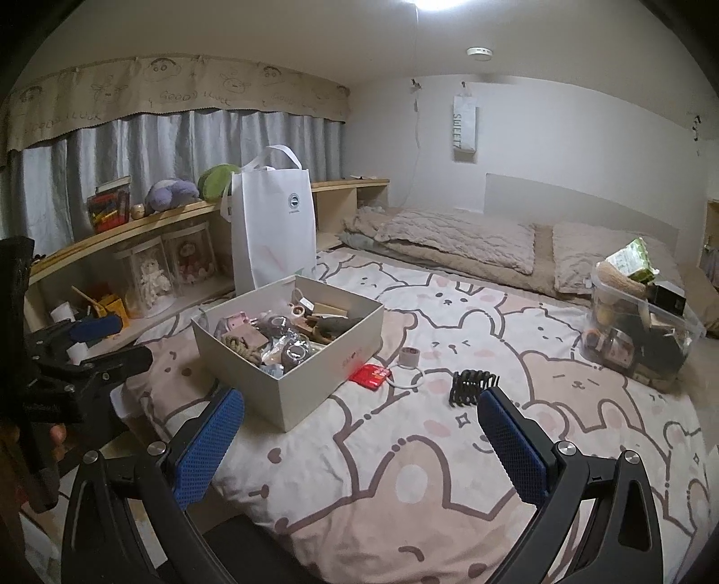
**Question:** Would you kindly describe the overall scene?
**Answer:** This is a bedroom with a bed pushed up beside wooden shelves and a curtained wall. An open box of small items, a white bag and a clear container full of things are sitting on the bed. Parts of black and blue grippers are visible in the foreground.

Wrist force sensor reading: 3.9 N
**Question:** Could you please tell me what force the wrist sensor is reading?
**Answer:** The wrist force sensor is reading 3.9 N.

**Question:** How long would a straight line from the white cardboard box @ x=309, y=400 to the red packet @ x=370, y=374 be?
**Answer:** about 14.7 cm

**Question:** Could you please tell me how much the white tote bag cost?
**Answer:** I can't tell from the photo.

**Question:** Checking: how far is the white cardboard box @ x=309, y=400 from my camera right now?
**Answer:** about 43.0 cm

**Question:** If you stretched a string from pixel x=349, y=355 straight to pixel x=535, y=386, how long would it be?
**Answer:** about 39.1 cm

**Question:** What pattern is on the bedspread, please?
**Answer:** It has a pattern of cartoon bears.

